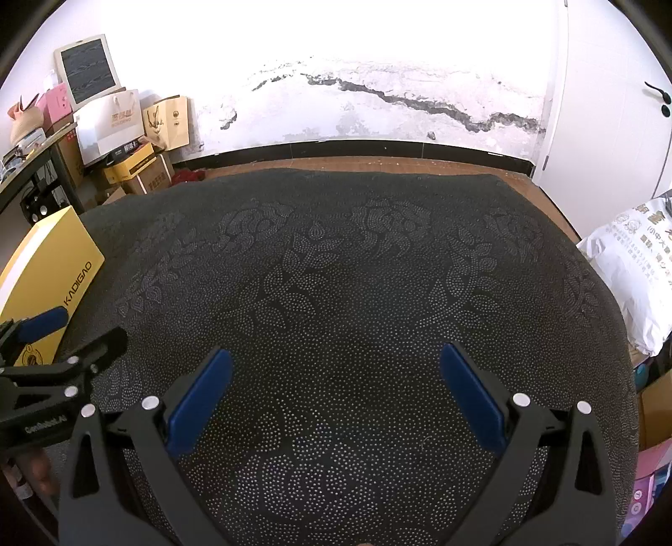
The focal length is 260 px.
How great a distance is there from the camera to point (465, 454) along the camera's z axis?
12.0cm

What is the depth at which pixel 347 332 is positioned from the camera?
0.190 metres

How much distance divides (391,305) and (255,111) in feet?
4.970

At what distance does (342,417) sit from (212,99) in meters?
1.699

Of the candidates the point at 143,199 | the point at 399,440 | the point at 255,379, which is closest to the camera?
the point at 399,440

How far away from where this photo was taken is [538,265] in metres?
0.221

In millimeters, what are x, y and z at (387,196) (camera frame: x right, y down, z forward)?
(62, -100, 311)

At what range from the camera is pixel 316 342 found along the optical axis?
18.6 centimetres

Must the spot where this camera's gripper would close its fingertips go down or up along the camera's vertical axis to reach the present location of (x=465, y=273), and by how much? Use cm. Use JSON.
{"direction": "up", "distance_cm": 3.9}

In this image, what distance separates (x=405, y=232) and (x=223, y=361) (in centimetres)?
21.8

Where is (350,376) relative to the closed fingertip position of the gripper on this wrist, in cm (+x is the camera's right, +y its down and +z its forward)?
(0.8, 3.2, 3.8)

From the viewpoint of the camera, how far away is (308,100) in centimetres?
118.9

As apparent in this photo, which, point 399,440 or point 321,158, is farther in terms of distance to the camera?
point 321,158

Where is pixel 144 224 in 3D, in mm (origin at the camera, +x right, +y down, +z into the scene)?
(-308, -81, 321)

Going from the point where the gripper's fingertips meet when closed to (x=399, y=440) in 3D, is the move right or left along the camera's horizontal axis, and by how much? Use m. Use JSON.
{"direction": "right", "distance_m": 0.037}

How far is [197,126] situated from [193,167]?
31.6cm

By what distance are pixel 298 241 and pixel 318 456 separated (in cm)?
19.8

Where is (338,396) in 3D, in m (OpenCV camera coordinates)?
(0.000, 0.080, 0.158)

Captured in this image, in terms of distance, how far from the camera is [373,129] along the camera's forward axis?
51.17 inches

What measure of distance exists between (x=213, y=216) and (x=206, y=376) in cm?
27.6

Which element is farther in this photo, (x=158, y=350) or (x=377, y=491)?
(x=158, y=350)

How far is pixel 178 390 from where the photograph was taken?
0.234 feet

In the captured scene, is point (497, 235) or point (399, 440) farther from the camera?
point (497, 235)

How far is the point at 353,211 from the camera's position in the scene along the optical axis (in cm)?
29.1

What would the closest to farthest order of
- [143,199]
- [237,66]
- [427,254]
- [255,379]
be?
1. [255,379]
2. [427,254]
3. [143,199]
4. [237,66]

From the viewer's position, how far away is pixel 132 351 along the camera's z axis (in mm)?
179

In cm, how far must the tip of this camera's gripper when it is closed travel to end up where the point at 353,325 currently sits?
6.5
